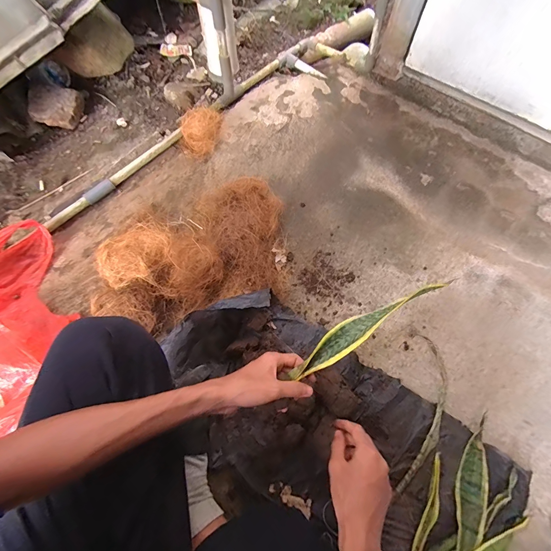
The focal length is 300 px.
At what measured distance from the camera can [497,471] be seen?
0.512 m

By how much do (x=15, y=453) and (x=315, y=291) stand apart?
512 mm

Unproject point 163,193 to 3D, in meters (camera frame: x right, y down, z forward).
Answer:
(-0.284, -0.208, 0.767)

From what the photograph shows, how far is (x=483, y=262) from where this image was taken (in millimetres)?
689

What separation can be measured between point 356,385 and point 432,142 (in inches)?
27.63

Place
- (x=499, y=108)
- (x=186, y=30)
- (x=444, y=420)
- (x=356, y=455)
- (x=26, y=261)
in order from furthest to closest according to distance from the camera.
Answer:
(x=186, y=30) > (x=499, y=108) > (x=26, y=261) > (x=444, y=420) > (x=356, y=455)

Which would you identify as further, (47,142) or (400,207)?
(47,142)

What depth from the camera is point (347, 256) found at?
0.690 meters

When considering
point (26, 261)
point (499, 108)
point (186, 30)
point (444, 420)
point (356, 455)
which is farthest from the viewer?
point (186, 30)

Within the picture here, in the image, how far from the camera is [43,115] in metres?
0.858

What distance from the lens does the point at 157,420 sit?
1.125 feet

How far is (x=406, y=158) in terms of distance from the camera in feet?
2.685

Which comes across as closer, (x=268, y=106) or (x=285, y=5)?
(x=268, y=106)

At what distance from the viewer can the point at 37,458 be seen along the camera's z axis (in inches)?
11.70

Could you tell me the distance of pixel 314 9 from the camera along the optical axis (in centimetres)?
110.3

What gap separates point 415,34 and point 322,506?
3.618 ft

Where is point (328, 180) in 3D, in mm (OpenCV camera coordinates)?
(136, -245, 779)

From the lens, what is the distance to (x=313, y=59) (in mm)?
1076

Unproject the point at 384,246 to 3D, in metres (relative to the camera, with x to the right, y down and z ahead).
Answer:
(0.253, -0.068, 0.704)

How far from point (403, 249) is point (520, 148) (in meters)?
0.478

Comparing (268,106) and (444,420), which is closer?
(444,420)

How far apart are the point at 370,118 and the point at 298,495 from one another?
93.4 centimetres

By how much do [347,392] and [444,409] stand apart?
7.56 inches
